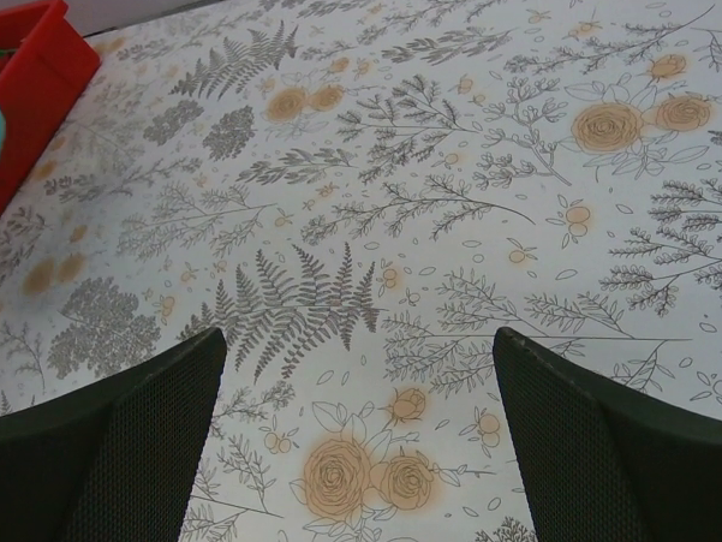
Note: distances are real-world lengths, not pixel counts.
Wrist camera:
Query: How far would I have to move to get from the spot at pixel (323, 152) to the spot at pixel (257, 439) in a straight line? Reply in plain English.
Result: A straight line from the spot at pixel (323, 152) to the spot at pixel (257, 439) would be 21.9 centimeters long.
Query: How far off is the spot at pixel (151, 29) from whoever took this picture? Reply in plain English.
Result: Relative to the camera, the spot at pixel (151, 29) sits at a depth of 59.6 centimeters.
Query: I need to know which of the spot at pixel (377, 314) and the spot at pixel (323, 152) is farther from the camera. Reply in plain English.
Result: Depth comparison of the spot at pixel (377, 314) and the spot at pixel (323, 152): the farther is the spot at pixel (323, 152).
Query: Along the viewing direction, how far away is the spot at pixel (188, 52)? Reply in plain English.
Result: In camera coordinates, the spot at pixel (188, 52) has a depth of 53.4 centimeters.
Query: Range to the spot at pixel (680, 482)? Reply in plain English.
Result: The range from the camera to the spot at pixel (680, 482) is 6.1 centimeters.
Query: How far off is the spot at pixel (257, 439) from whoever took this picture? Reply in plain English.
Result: In this image, the depth of the spot at pixel (257, 439) is roughly 28.5 centimeters.
